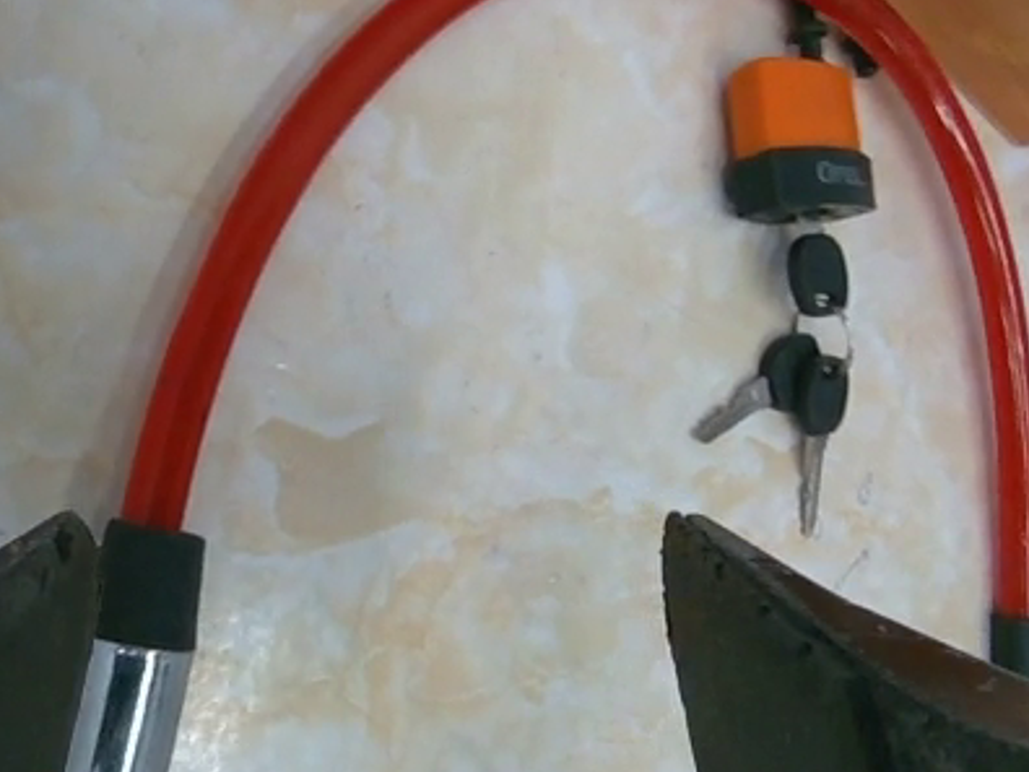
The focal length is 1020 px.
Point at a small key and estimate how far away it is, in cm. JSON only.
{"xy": [822, 378], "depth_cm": 29.4}
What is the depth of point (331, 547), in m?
0.23
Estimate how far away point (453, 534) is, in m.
0.25
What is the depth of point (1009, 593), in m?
0.35
